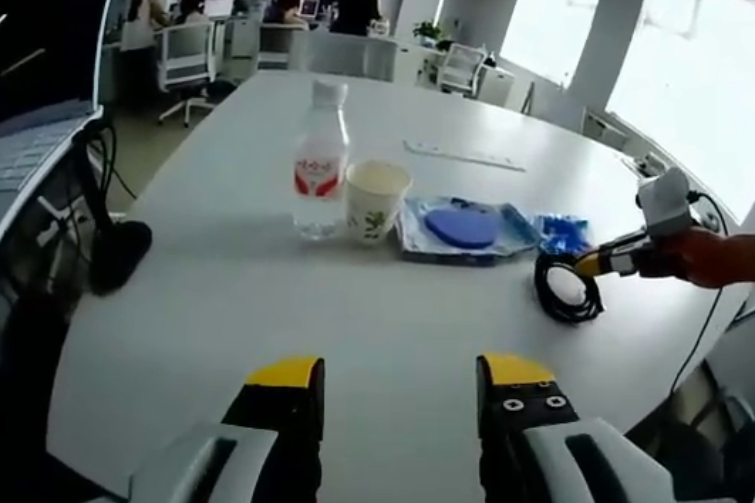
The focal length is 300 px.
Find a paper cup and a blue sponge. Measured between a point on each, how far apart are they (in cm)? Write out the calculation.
Paper cup: at (380, 199), depth ≈ 30.1 cm
Blue sponge: at (459, 226), depth ≈ 39.4 cm
Offset in the image plane ≈ 10.2 cm
Depth offset = 39.4 − 30.1 = 9.3 cm
Straight-line distance = √(offset in the image plane² + depth offset²) = √(10.2² + 9.3²) = 13.8 cm
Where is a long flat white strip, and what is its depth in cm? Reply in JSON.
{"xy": [462, 157], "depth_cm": 61.3}
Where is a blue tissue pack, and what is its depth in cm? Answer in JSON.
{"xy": [560, 235], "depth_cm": 44.8}
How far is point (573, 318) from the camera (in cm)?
31.1
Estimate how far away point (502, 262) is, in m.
0.378
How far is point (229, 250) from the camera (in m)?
0.285
